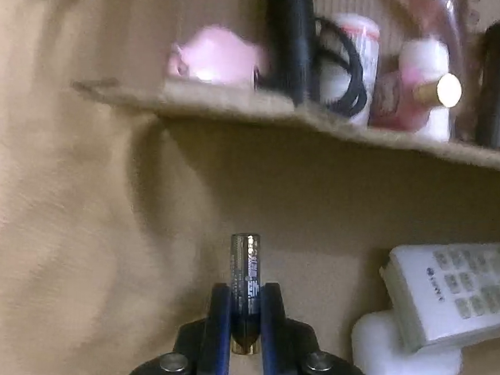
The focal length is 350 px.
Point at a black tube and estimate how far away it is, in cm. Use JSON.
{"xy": [291, 11], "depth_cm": 12.7}
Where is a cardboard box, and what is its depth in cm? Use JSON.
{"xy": [225, 105], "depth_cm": 5.8}
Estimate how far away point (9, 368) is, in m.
0.12
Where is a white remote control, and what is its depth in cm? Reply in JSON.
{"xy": [471, 298], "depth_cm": 11.4}
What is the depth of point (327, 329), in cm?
13.6
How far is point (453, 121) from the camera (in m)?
0.15
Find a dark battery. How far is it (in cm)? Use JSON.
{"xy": [246, 275], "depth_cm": 11.4}
